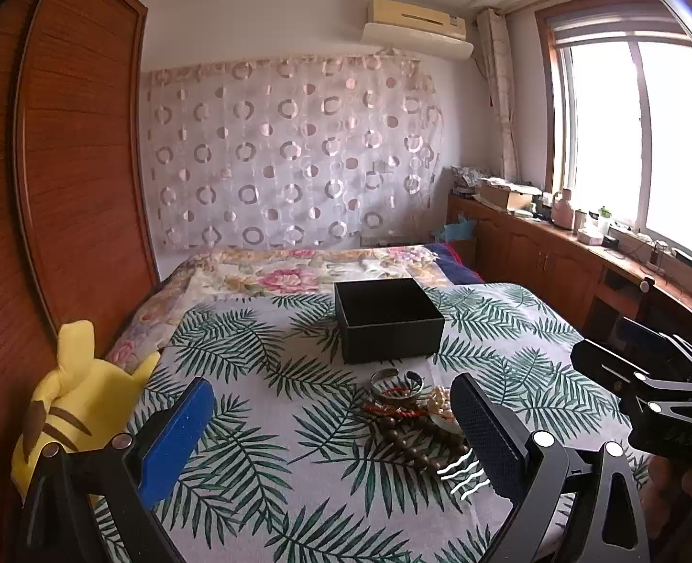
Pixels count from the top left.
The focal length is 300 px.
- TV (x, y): not in frame
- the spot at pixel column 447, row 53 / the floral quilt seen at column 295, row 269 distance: 6.9 feet
